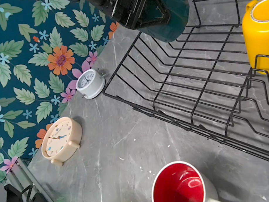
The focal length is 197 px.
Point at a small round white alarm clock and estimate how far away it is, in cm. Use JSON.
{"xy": [90, 83], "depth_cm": 60.6}
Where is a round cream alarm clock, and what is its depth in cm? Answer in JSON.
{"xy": [61, 139], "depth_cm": 57.0}
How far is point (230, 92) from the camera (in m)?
0.406
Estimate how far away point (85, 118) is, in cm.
61.7
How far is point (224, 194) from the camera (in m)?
0.329
